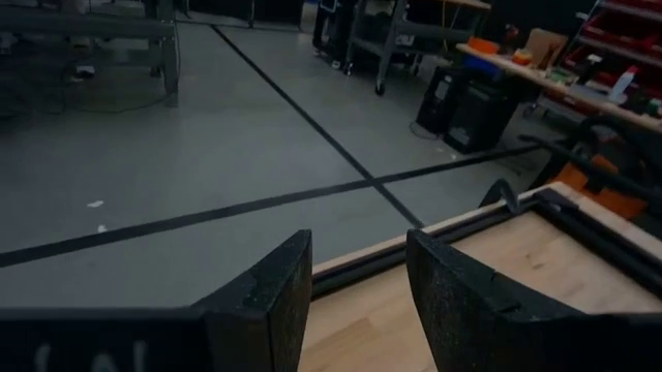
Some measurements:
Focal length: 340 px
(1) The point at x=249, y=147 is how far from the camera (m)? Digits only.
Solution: 2.16
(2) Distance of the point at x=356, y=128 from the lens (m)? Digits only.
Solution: 2.72
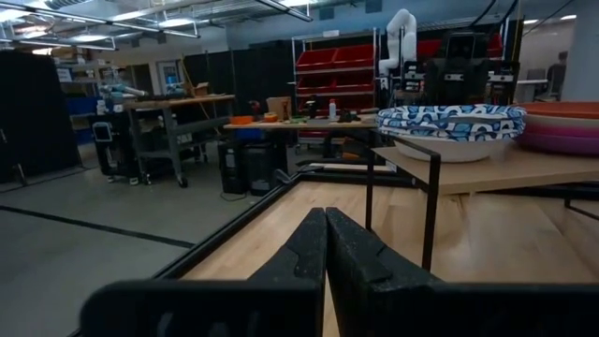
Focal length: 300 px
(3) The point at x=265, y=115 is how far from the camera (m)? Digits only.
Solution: 3.36
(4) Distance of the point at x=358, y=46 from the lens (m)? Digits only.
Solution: 3.94
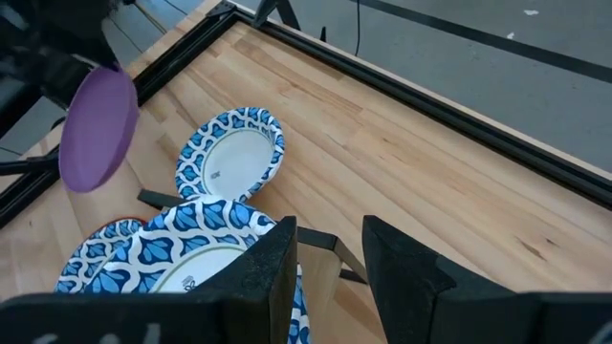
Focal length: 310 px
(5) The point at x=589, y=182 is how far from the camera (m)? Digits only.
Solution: 0.32
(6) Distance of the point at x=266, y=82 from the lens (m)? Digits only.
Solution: 0.59
